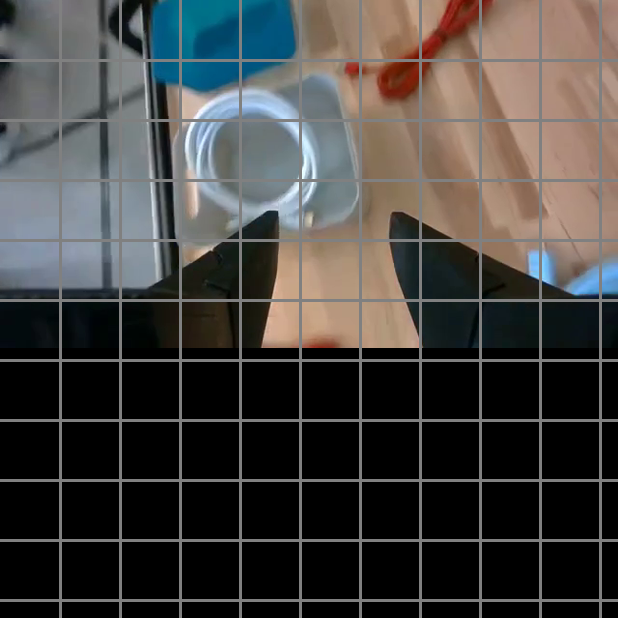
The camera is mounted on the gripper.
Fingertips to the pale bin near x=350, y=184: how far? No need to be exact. 240 mm
